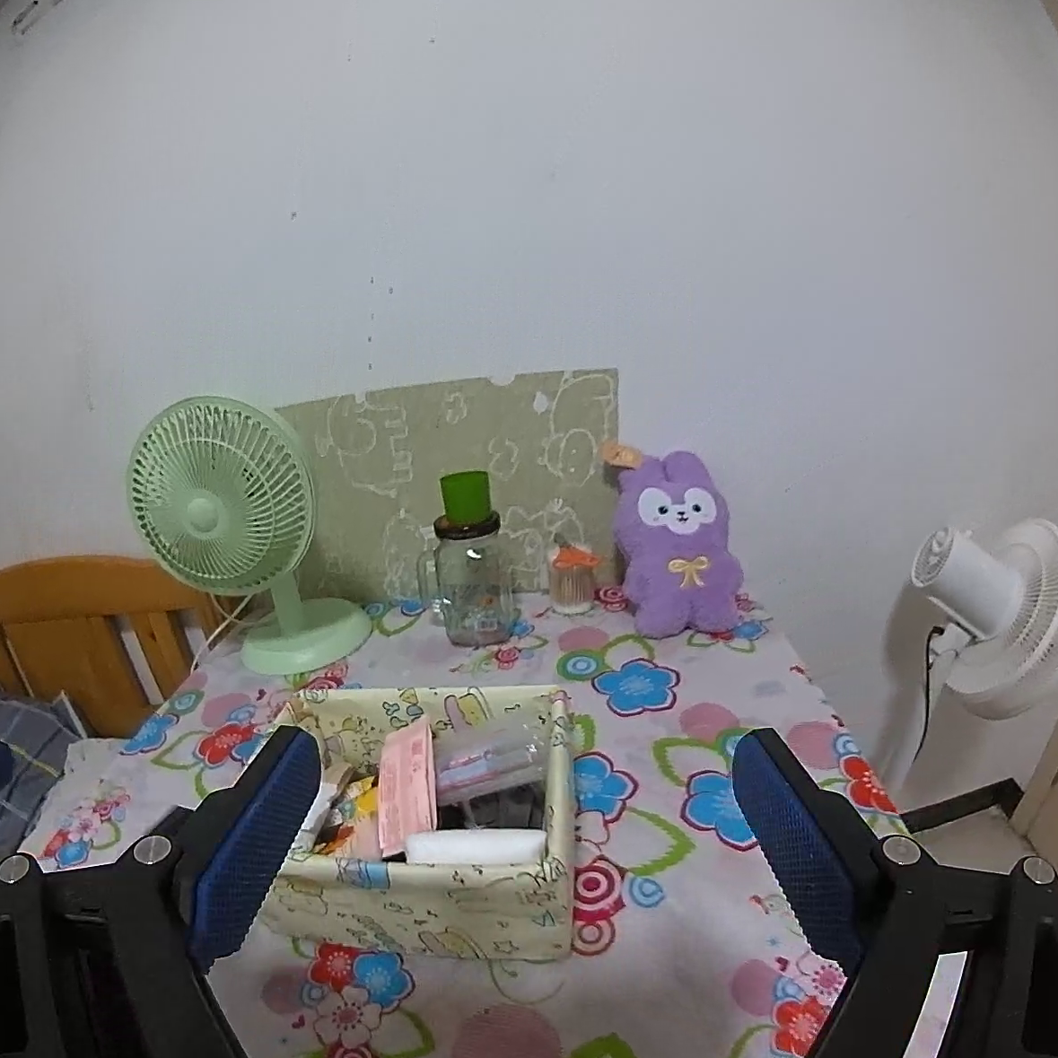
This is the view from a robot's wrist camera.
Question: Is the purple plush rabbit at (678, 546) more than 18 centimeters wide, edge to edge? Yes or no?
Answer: no

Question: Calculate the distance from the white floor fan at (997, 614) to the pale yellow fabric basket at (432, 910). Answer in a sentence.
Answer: That's roughly 72.3 centimeters.

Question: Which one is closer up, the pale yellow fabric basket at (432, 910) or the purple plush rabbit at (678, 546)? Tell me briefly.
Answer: The pale yellow fabric basket, it seems.

